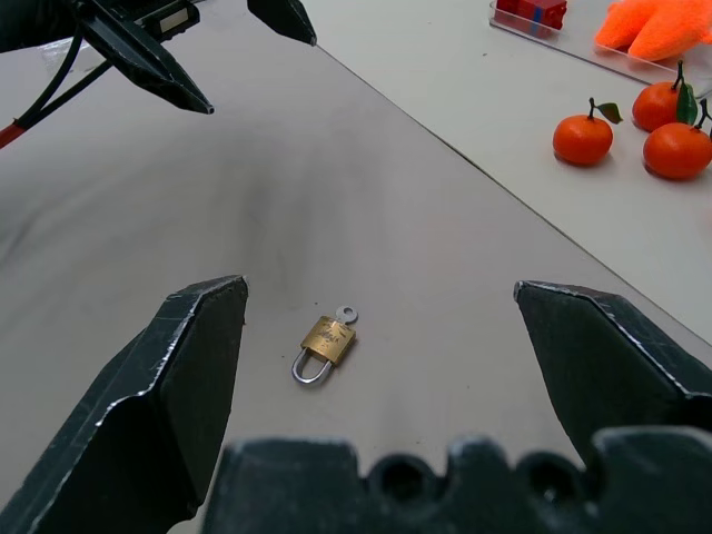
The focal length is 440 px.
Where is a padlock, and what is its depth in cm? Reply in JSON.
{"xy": [329, 338], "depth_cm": 24.7}
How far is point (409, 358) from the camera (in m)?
0.241
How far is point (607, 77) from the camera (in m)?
0.409
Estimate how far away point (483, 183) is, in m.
0.332
